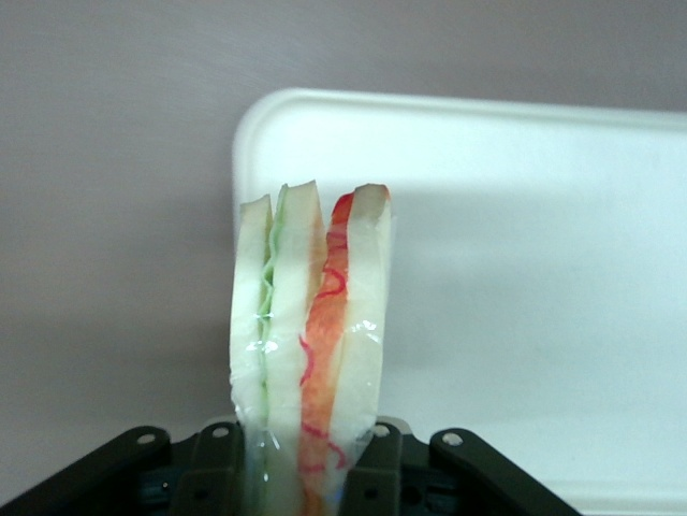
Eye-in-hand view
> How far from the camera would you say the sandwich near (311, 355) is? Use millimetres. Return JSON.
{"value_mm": 109}
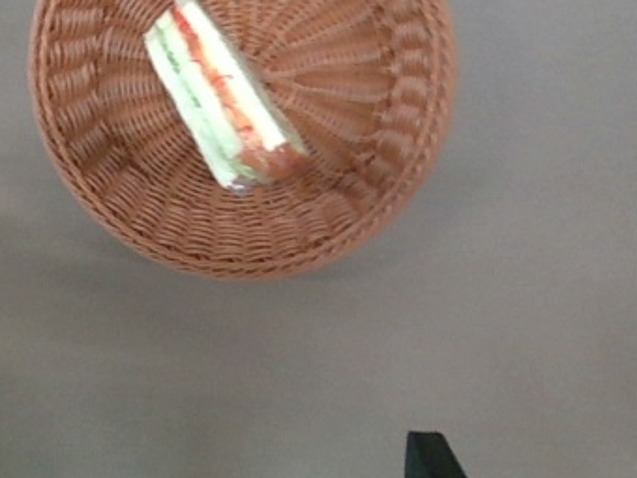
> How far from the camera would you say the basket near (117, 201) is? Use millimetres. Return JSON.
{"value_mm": 532}
